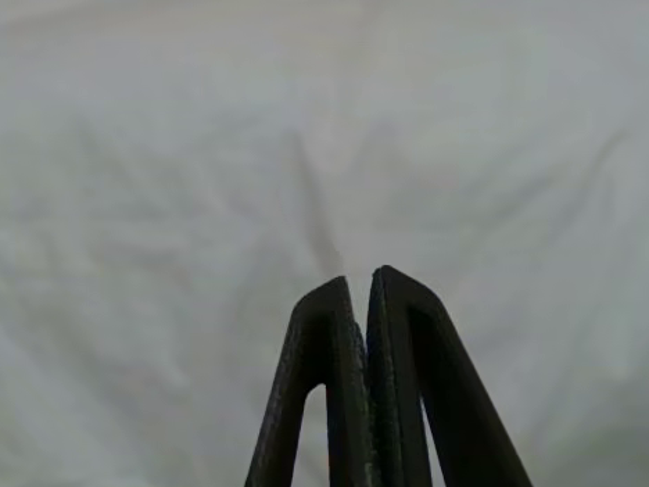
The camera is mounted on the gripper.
What depth would a depth sensor at the camera report for pixel 139,36, in cm? Leave out the unit.
Answer:
62.8
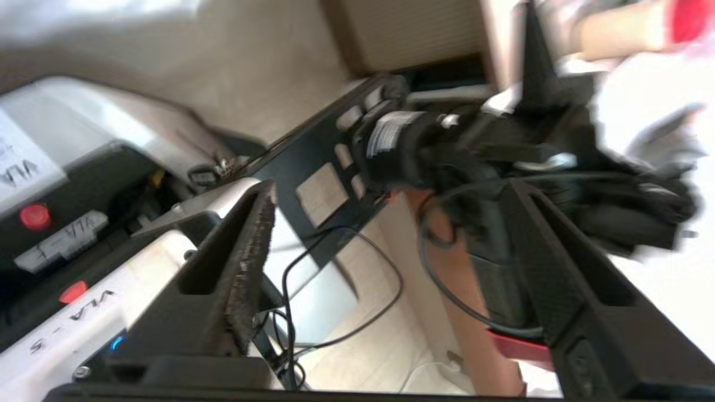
What depth would a depth sensor at the camera report for pixel 327,124, in cm? Leave out the unit.
Answer:
48.5
